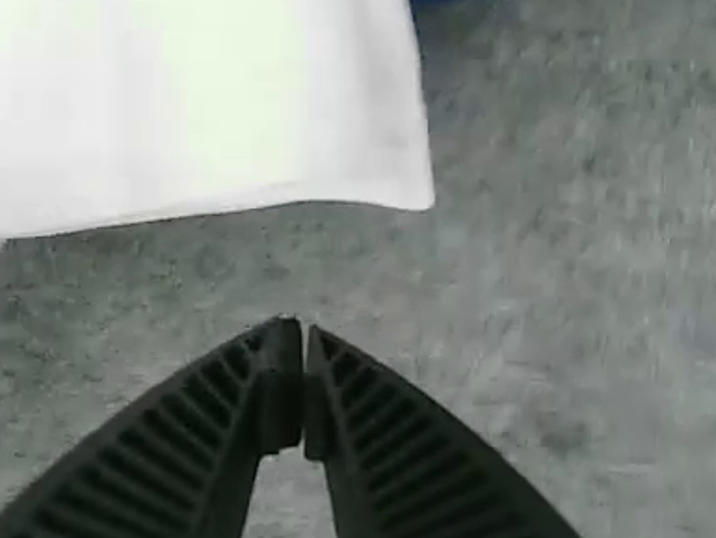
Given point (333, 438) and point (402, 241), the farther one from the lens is point (402, 241).
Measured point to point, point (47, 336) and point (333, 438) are 4.9 inches apart.
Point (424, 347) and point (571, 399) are 1.8 inches apart.
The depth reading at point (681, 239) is 8.5 inches.
